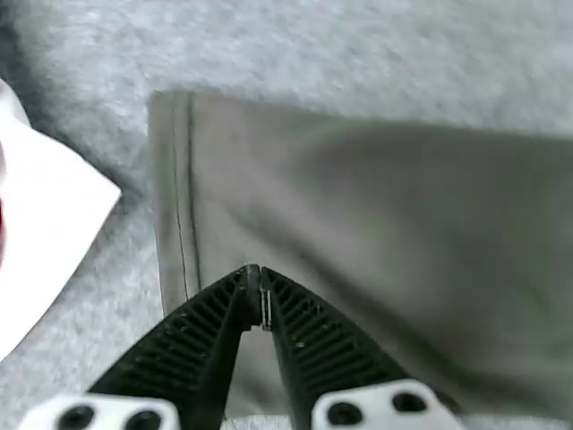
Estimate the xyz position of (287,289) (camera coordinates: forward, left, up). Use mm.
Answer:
(116, -3, -23)

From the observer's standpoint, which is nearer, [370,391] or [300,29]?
[370,391]

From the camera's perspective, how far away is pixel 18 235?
18.3 centimetres

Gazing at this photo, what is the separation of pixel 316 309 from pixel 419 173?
0.342ft

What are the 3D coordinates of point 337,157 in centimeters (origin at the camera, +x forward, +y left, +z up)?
(18.4, -2.8, 2.4)

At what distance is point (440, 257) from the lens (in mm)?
189

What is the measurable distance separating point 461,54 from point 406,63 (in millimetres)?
25

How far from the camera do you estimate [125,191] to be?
191mm

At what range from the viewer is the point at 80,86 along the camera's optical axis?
0.181 meters

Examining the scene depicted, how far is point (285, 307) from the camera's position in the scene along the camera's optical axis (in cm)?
10.8

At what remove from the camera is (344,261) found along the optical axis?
0.620ft

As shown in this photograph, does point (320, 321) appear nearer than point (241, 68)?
Yes

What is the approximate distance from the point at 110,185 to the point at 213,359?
0.106 metres

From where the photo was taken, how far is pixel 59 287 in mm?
190

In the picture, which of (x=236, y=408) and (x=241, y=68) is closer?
(x=241, y=68)

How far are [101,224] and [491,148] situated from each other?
178mm

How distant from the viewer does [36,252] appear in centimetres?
18.5

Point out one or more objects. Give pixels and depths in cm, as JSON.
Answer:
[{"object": "shirt", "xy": [375, 225], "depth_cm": 18.7}, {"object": "white cloth", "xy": [44, 234], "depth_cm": 18.2}]
